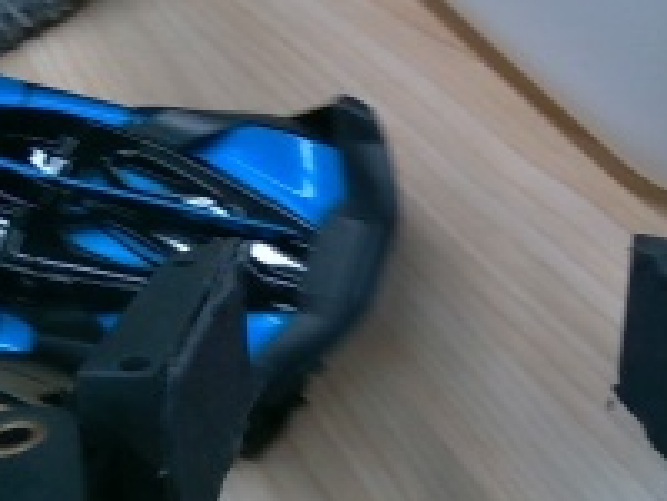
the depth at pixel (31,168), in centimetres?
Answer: 15.2
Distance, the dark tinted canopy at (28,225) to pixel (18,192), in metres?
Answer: 0.008
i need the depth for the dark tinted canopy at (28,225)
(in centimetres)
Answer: 14.7
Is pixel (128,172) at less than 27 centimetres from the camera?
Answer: Yep.
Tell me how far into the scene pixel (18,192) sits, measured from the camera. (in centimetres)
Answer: 15.1
